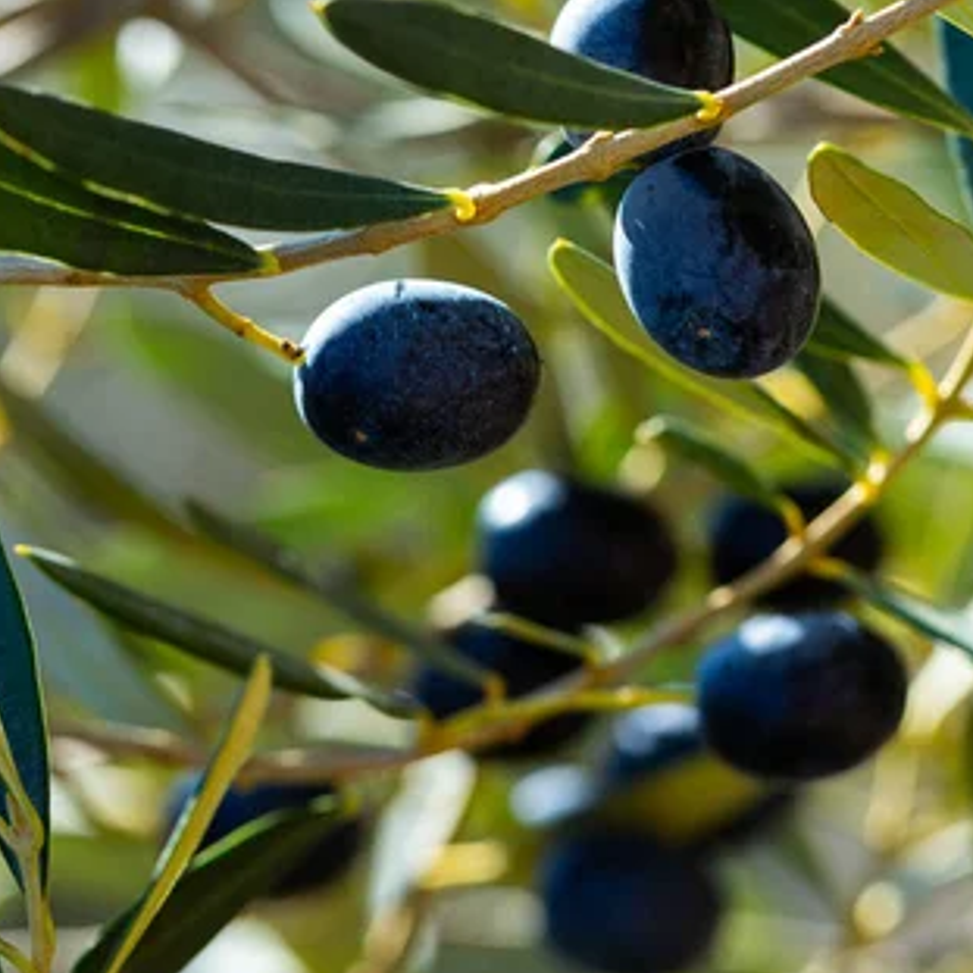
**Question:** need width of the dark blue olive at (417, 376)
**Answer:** 0.017 m

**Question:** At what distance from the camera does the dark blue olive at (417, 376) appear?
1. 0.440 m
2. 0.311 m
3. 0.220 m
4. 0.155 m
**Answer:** 2

